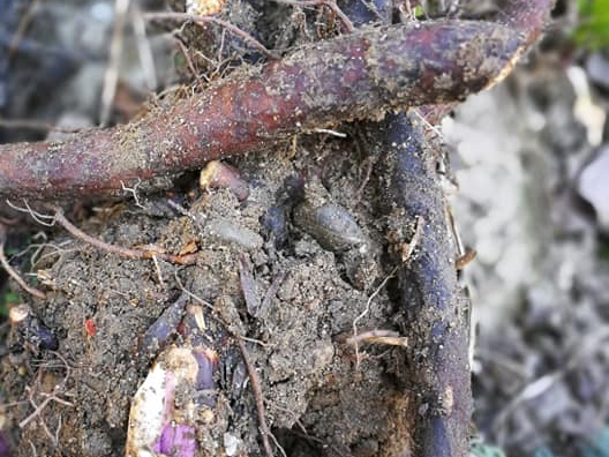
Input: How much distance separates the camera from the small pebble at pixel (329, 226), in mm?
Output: Depth: 287 mm.
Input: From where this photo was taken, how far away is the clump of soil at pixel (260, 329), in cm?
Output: Roughly 27.7 cm from the viewpoint.
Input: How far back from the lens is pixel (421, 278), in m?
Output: Looks like 0.283 m.
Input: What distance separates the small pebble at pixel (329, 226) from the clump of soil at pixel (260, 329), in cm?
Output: 3.7 cm
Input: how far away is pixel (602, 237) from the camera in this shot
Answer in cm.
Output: The camera is 41.7 cm from pixel (602, 237).
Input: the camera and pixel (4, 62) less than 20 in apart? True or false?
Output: true
